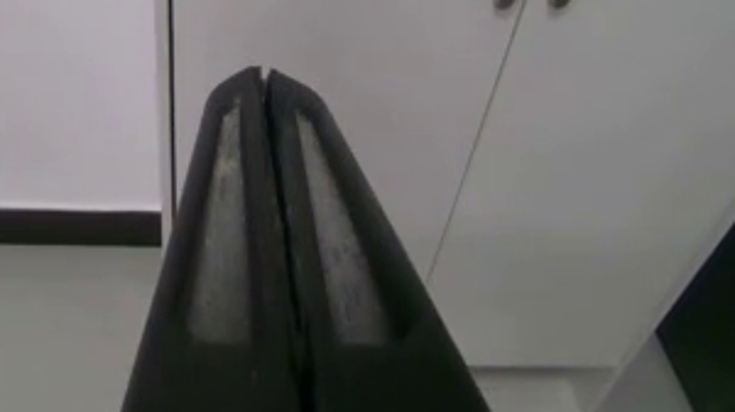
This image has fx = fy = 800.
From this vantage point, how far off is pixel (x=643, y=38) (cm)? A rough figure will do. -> 60 cm.
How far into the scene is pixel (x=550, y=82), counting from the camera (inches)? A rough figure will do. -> 25 in.
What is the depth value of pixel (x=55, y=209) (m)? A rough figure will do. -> 1.03 m.
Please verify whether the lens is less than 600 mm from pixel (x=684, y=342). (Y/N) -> N.
